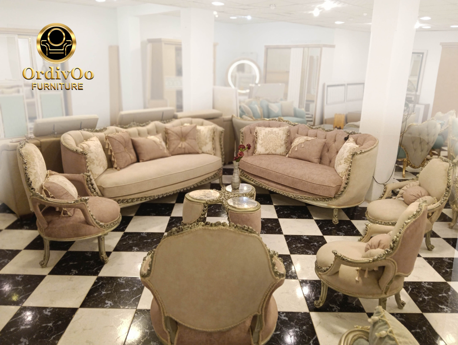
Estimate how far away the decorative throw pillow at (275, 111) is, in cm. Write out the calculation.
Endpoints: (274, 103), (274, 117)
Physical size ≈ 36.1 cm
Size in the image = 117 − 103 = 14 px
Focal length ≈ 360 px
Depth = focal length × physical size / size in the image = 360 × 36.1 / 14 = 928.3 cm
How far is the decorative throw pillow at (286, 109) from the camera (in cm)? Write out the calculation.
Endpoints: (287, 101), (287, 116)
Physical size ≈ 37.2 cm
Size in the image = 116 − 101 = 15 px
Depth = focal length × physical size / size in the image = 360 × 37.2 / 15 = 892.8 cm
